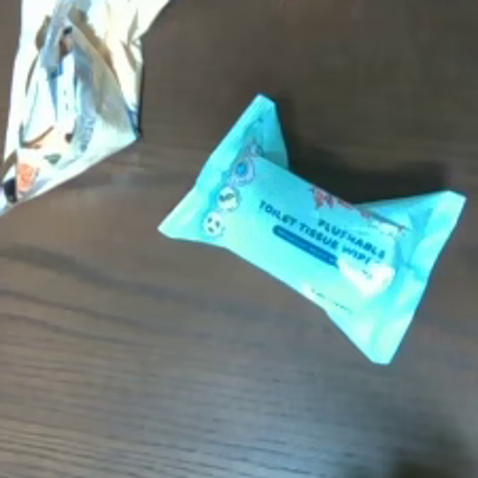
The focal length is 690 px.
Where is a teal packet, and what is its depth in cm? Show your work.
Pixel: (349, 251)
Edges: (213, 154), (426, 283)
Size in pixels = sqrt((426 - 213)^2 + (283 - 154)^2) = 249 px
Actual size: about 11.6 cm
Depth = focal length * actual size / size in pixels = 690 * 11.6 / 249 = 32.1 cm
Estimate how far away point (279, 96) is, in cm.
37.6
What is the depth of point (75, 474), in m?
0.374
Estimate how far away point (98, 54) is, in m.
0.378
